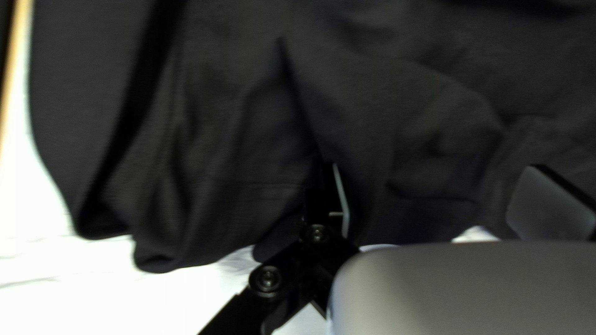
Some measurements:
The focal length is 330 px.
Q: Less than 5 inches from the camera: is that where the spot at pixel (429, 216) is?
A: No
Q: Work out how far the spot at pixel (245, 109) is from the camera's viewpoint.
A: ~5.9 inches
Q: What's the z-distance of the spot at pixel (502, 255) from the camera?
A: ~2.9 inches
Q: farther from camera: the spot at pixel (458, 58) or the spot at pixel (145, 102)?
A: The spot at pixel (458, 58)
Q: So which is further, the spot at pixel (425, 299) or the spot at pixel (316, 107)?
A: The spot at pixel (316, 107)
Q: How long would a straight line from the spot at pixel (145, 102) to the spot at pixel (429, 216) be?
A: ~6.8 inches
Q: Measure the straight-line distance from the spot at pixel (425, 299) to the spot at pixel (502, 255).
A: ~0.9 inches
